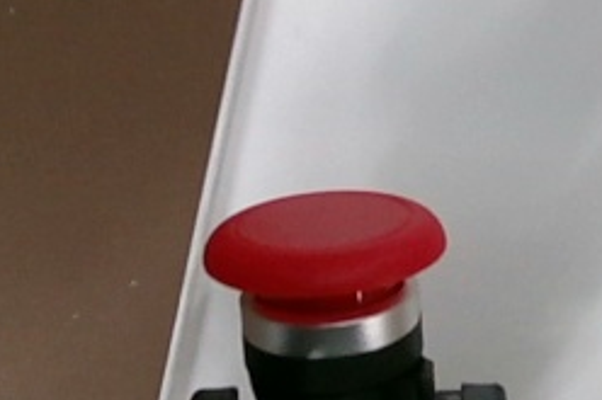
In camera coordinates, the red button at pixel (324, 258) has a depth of 0.14 m.
